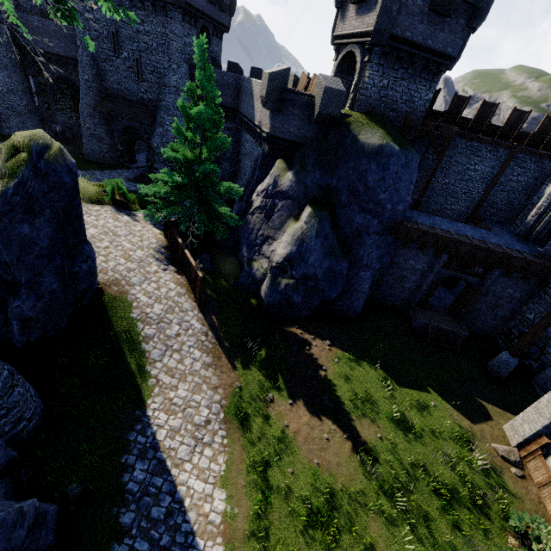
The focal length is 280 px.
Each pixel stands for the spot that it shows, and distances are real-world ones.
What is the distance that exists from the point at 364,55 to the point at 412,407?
19072 mm

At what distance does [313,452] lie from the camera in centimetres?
1061

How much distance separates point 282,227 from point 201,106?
292 inches

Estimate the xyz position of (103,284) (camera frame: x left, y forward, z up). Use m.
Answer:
(7.86, 12.61, -0.41)

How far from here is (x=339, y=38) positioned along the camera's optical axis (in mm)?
17406

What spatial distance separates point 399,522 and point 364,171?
51.0 ft

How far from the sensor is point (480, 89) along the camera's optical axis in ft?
259

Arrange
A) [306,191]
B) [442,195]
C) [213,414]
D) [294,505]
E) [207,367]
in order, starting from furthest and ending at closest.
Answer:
[442,195], [306,191], [207,367], [213,414], [294,505]

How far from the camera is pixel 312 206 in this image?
15.5 m

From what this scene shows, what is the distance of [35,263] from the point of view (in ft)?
22.5

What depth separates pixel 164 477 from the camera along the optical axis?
9.04m

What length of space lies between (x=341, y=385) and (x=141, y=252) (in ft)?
41.3

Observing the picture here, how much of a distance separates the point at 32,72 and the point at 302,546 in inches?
1850

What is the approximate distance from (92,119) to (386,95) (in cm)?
2770

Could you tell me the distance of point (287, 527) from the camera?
8656 mm

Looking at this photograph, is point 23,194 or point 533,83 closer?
point 23,194

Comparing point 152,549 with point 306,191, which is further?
point 306,191

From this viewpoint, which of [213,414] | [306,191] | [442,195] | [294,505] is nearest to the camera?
[294,505]

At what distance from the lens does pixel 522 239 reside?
18359 mm

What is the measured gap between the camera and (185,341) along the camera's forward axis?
12.5 metres

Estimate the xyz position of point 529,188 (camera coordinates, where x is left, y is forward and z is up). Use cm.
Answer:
(-1814, 1964, 623)

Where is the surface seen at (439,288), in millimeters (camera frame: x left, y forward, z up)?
(-12492, 20984, -1016)
